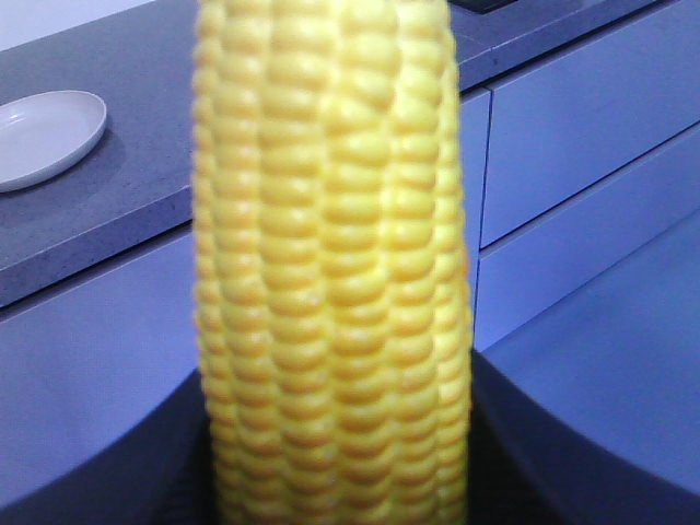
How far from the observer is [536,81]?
81.1cm

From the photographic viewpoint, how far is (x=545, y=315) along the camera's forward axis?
1408 mm

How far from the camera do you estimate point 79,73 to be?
847 mm

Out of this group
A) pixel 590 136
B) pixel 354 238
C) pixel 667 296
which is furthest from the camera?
pixel 667 296

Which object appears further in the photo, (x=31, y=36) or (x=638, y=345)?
(x=638, y=345)

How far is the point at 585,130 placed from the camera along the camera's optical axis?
94.5 centimetres

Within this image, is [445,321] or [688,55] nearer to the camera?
[445,321]

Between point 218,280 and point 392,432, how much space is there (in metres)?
0.034

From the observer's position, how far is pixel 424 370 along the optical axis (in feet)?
0.266

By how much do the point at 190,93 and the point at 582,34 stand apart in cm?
57.3

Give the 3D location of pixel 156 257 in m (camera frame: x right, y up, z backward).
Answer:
(-0.203, -0.022, -0.629)

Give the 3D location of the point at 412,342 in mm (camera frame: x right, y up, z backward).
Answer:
(12, -15, -80)

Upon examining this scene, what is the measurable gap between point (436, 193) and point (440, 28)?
24mm

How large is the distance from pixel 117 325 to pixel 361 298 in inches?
25.28

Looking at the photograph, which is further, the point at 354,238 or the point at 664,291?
the point at 664,291

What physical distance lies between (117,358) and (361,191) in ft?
2.252

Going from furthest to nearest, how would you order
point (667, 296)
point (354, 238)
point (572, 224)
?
point (667, 296) → point (572, 224) → point (354, 238)

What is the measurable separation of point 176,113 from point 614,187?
34.67 inches

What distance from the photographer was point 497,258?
1038 millimetres

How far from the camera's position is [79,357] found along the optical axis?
2.145 ft

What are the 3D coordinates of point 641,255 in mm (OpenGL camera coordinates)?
(862, -46, -1516)

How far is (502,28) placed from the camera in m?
0.767

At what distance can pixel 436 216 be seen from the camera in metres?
0.081
